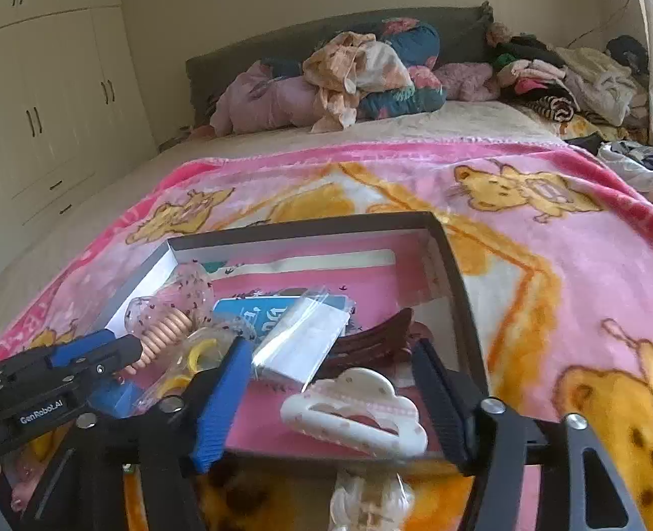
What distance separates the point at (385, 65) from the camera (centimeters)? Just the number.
93.3
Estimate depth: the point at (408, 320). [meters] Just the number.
0.167
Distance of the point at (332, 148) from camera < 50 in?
yep
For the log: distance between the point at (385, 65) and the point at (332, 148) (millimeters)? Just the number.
587
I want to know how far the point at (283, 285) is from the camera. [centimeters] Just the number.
28.4
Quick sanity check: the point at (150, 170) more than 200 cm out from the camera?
nope
